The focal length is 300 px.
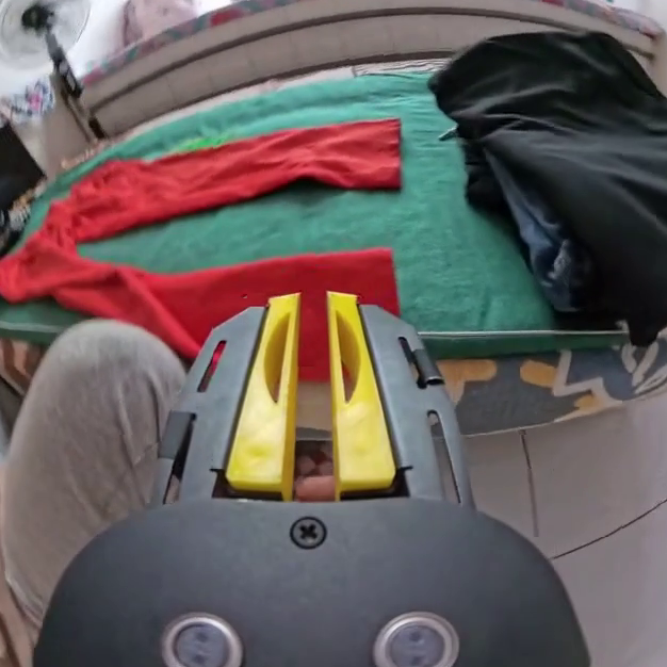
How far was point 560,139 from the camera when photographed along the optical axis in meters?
0.285

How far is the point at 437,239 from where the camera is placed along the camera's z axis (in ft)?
1.378

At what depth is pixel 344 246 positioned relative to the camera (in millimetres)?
441

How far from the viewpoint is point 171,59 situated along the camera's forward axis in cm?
136.2

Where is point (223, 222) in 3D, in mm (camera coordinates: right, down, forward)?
(-215, -216, 532)

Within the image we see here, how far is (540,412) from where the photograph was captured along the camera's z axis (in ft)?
1.155

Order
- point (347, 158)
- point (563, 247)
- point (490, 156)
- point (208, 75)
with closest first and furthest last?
point (563, 247), point (490, 156), point (347, 158), point (208, 75)

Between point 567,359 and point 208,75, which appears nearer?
point 567,359

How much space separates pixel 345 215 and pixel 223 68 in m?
2.125

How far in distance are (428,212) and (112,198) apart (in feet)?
2.906

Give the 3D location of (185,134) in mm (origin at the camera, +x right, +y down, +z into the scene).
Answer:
(-556, -744, 886)

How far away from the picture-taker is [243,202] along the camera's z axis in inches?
21.72

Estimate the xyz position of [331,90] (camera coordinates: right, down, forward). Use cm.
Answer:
(0.5, -83.7, 82.3)

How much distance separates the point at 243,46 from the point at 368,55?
2.882ft

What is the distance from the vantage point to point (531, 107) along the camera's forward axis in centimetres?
32.8

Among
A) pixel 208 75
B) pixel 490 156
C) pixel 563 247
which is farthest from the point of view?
pixel 208 75

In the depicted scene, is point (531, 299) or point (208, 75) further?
point (208, 75)

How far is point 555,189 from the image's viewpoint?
0.876ft

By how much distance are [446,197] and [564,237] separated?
23.9cm

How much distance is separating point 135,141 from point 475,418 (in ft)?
5.241

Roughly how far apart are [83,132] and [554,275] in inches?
126.85

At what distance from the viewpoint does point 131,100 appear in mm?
1565

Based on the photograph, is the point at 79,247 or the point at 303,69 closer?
the point at 79,247
